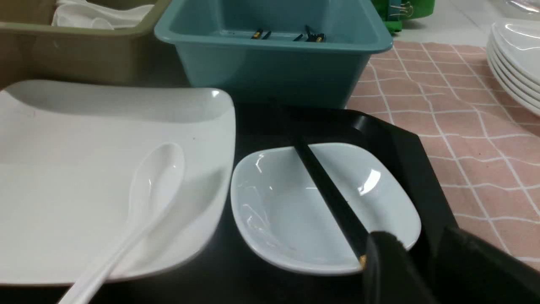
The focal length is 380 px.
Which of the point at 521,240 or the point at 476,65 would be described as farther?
the point at 476,65

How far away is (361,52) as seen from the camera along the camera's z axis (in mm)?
343

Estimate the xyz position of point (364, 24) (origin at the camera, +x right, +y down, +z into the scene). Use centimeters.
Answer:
(9.3, -14.4, 41.1)

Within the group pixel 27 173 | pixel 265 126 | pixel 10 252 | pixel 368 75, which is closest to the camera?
pixel 10 252

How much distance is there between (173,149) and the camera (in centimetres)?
34.2

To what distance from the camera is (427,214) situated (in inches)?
11.40

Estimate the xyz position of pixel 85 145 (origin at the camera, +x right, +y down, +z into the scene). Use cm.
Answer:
(-18.4, -1.3, 36.7)

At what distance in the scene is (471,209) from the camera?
325 millimetres

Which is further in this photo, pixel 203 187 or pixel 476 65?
pixel 476 65

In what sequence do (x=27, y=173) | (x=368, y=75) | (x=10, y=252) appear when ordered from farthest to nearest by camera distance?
(x=368, y=75)
(x=27, y=173)
(x=10, y=252)

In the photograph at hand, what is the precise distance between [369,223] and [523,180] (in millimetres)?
174

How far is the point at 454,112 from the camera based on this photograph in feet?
1.469

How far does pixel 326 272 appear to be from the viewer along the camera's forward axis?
0.241 metres

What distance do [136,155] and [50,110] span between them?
120 mm

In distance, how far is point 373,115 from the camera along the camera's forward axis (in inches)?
17.08

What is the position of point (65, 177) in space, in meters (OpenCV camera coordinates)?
(-0.184, 0.016, 0.333)

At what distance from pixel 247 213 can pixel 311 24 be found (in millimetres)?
408

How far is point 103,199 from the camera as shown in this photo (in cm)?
31.4

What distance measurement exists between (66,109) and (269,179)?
24.0 cm

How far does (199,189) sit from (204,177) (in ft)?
0.049

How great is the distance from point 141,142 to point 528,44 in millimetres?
518

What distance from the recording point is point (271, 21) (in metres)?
0.597

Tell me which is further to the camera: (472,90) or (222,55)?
(472,90)
